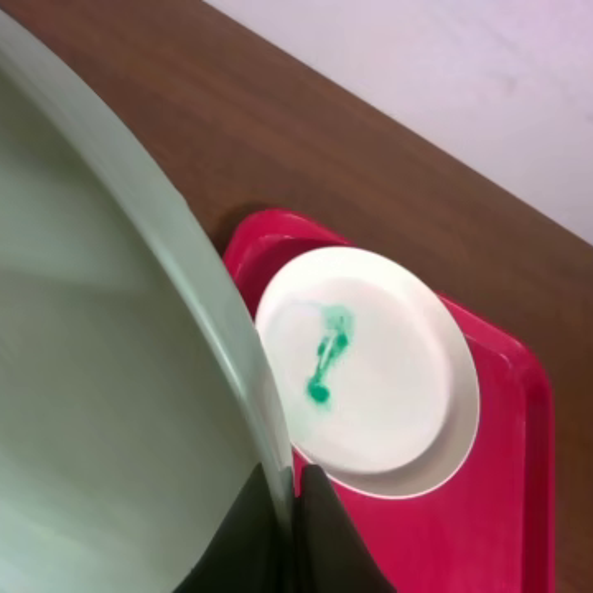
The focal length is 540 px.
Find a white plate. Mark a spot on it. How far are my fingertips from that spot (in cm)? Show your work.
Where the fingertips would meet: pixel (285, 491), depth ≈ 9.5 cm
White plate: pixel (363, 338), depth ≈ 41.0 cm
Ahead = object depth - fingertip depth = 41.0 - 9.5 = 31.5 cm
Right of the fingertips ≈ 5.9 cm
Down from the fingertips ≈ -0.1 cm
Straight-line distance = √(ahead² + right² + down²) = √(31.5² + 5.9² + (-0.1)²) = 32.0 cm
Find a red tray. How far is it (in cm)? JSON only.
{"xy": [458, 541], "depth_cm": 36.7}
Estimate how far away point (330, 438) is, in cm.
35.8
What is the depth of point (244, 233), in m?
0.399
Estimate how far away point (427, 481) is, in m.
0.361
